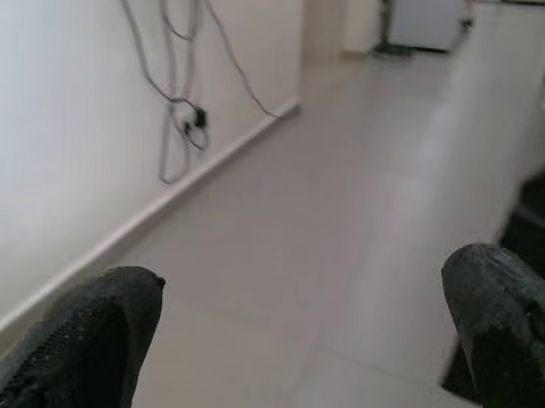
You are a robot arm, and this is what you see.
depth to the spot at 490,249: 9.2 cm
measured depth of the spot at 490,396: 7.9 cm
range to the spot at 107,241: 127.6 cm
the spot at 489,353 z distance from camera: 7.9 cm
